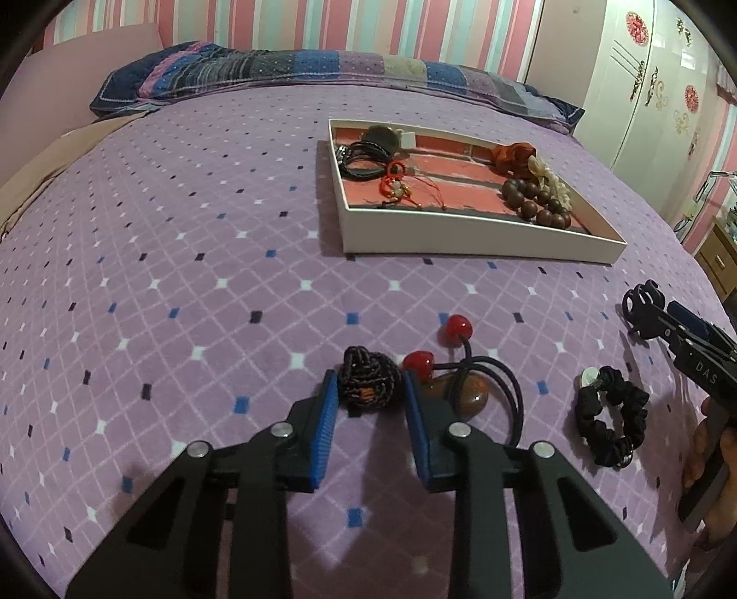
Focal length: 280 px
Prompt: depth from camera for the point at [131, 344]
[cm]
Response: I'd say 11.9cm.

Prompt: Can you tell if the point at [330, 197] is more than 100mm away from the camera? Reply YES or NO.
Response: YES

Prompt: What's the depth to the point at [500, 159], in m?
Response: It's 0.333m away.

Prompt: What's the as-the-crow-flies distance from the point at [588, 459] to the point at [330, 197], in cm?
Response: I get 27.4cm.

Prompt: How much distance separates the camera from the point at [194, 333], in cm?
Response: The camera is 13.3cm from the point at [194, 333].

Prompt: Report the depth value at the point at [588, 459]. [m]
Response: I'd estimate 0.105m.

